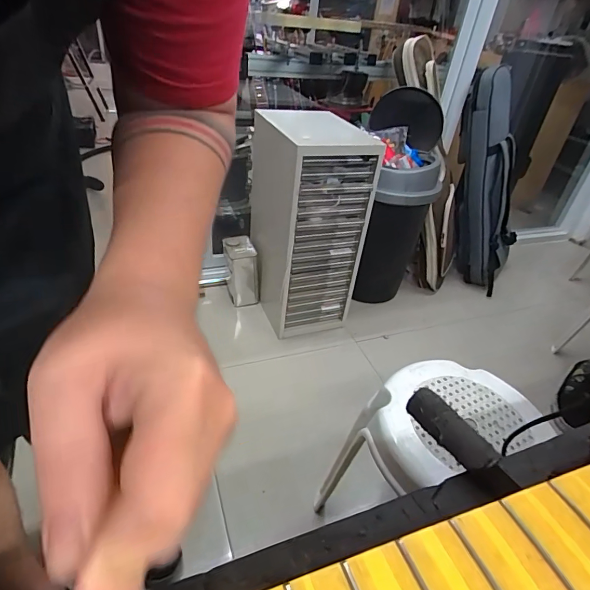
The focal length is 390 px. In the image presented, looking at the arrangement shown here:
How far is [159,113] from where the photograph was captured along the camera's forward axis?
1.052 feet

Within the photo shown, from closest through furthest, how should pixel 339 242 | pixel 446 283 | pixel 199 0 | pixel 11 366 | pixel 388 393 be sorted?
pixel 199 0 → pixel 11 366 → pixel 388 393 → pixel 339 242 → pixel 446 283

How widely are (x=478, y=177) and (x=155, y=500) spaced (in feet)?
6.332

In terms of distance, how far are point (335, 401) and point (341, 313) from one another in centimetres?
32.6

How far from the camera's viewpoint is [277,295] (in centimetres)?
131.6

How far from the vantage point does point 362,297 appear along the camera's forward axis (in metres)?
1.708

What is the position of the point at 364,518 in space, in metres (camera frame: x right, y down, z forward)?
(0.040, 0.131, 0.228)

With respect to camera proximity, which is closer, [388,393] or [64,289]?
[64,289]

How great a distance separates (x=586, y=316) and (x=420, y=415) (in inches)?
78.78

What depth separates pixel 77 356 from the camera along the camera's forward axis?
158mm

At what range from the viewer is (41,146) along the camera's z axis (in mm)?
426

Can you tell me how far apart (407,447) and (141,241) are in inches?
22.16

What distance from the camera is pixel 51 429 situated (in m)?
0.146

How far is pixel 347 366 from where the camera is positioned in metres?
1.439

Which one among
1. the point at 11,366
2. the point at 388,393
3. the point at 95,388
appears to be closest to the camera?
the point at 95,388

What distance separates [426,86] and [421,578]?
1591 mm

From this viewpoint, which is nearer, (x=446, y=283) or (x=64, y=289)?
(x=64, y=289)

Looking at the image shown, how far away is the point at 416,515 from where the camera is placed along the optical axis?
0.761 ft

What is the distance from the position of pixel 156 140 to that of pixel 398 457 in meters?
0.577

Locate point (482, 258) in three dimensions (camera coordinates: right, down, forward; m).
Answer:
(0.871, -0.170, 1.808)

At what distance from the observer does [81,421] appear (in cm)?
14.8

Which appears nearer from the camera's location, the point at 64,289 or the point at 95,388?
the point at 95,388

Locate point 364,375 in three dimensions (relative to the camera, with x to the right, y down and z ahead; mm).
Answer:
(250, 287, 1393)
